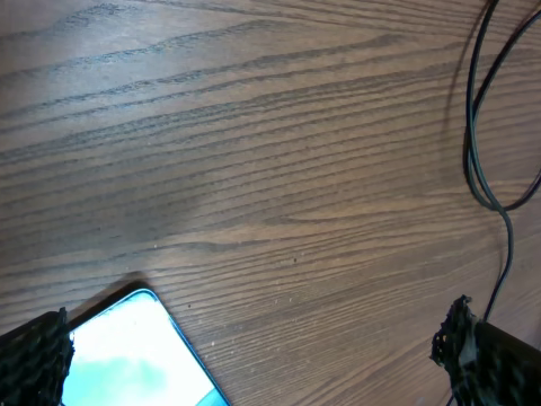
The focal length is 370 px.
- Are the camera and point (196, 356) separated by more than 60 cm?
Options: Yes | No
- No
- Work out how far point (523, 79) is from the camera's viewpoint.
Options: 34.2 cm | 3.2 cm | 15.6 cm | 7.1 cm
- 34.2 cm
- Estimate the distance between the camera and point (238, 316).
Options: 25.1 cm | 15.2 cm | 68.6 cm | 41.5 cm
- 25.1 cm
- Give me the range from the camera to point (446, 221).
Options: 57.0 cm | 21.0 cm | 34.6 cm
- 34.6 cm
- How much distance lies between point (451, 288) and point (196, 356), point to point?
Options: 13.5 cm | 118.8 cm | 27.9 cm | 57.6 cm
- 27.9 cm
- Can you measure point (238, 316) to point (362, 153)?
Options: 30.0 cm | 14.3 cm
- 14.3 cm
- What's the range from the camera to point (362, 153)?
Options: 26.6 cm | 126.3 cm | 75.1 cm | 44.7 cm
- 26.6 cm
- Quick one: depth of point (114, 377)?
Options: 20.6 cm | 9.8 cm | 4.7 cm | 43.4 cm
- 20.6 cm
